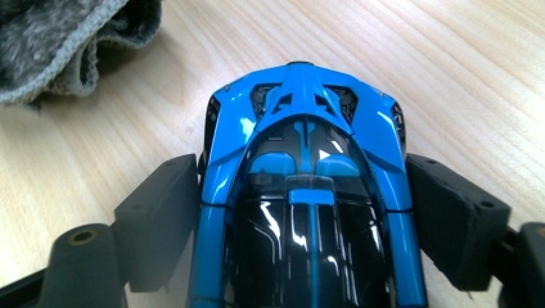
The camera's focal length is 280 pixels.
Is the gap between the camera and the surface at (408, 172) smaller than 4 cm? no
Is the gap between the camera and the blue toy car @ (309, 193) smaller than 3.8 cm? no
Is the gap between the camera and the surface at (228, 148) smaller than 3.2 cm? no
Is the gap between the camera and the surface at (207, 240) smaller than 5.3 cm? no
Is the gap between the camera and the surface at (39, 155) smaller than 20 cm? yes
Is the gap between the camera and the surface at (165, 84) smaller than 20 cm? yes
